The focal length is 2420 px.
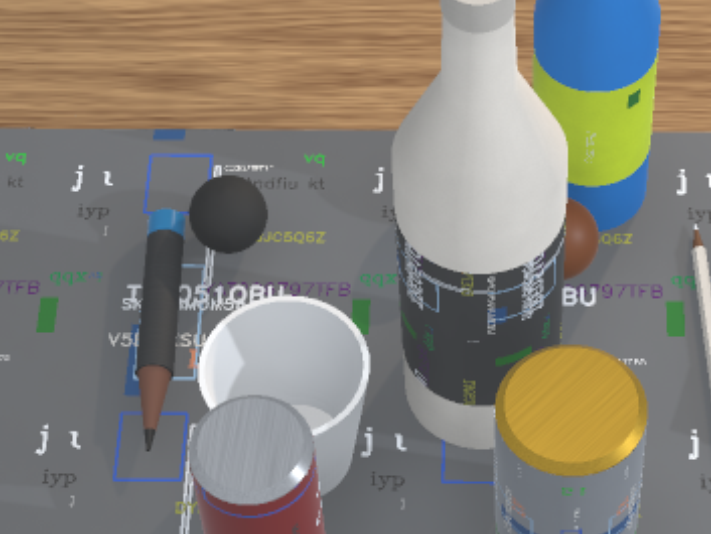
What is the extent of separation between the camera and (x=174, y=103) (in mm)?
2431

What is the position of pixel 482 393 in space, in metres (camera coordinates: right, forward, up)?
(0.059, 1.128, -0.059)

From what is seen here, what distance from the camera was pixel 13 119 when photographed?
2429 mm

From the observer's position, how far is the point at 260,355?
115.3 centimetres

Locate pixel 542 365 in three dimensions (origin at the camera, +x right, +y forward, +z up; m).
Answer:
(0.081, 1.051, -0.043)

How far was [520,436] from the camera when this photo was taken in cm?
103.2

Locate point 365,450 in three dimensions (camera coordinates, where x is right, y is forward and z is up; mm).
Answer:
(5, 1172, -88)

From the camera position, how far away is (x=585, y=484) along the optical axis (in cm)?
103.1

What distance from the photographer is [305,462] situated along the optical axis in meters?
1.02

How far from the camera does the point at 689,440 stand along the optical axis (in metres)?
1.17

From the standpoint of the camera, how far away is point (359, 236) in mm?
1244

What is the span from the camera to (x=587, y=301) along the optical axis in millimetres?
1215
